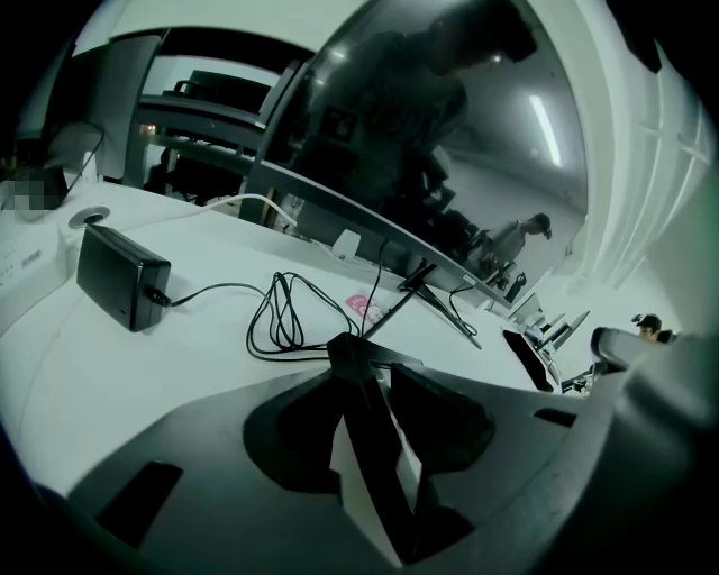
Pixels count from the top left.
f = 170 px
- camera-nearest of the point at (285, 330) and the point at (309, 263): the point at (285, 330)
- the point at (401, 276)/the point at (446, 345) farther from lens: the point at (401, 276)
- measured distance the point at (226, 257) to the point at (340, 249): 7.0 in
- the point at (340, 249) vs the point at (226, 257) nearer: the point at (226, 257)
